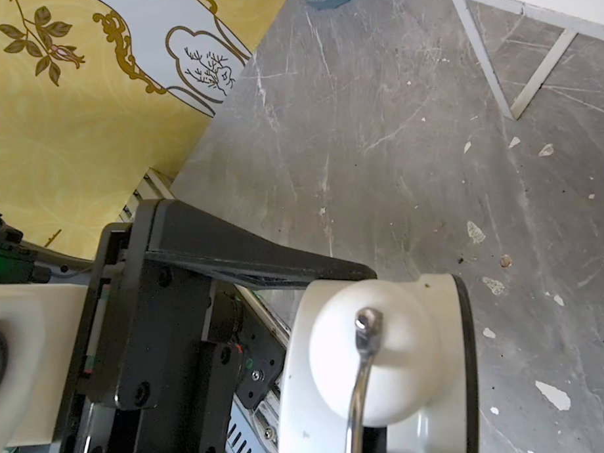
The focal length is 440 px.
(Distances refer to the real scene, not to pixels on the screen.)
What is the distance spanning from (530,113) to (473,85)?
0.066m

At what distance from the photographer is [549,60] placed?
0.390 metres

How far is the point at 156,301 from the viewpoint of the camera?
155mm

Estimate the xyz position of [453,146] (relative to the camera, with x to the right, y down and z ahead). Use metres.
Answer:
(0.150, -0.073, 0.422)

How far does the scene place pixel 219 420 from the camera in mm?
173

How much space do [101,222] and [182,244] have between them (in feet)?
2.112

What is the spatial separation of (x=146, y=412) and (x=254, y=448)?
335mm

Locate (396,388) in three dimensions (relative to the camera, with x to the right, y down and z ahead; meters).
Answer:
(0.022, 0.035, 0.100)

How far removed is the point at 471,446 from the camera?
0.101 meters

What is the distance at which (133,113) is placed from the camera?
2.237 ft

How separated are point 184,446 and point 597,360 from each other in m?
0.294

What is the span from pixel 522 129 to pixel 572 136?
0.043 metres

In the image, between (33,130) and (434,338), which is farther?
(33,130)

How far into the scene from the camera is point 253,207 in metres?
0.562

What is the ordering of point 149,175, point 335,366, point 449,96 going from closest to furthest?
1. point 335,366
2. point 449,96
3. point 149,175

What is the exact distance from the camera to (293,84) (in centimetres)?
58.5

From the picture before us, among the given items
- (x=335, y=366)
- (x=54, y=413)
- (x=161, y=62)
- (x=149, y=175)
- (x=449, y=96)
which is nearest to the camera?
(x=335, y=366)

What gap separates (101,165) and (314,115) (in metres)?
0.351

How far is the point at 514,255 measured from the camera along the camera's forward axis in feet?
1.179

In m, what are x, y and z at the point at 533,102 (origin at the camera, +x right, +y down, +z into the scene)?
(0.212, -0.105, 0.388)

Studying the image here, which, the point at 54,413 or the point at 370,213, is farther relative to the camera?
the point at 370,213

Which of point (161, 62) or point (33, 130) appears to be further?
point (161, 62)

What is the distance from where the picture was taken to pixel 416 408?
0.336 ft
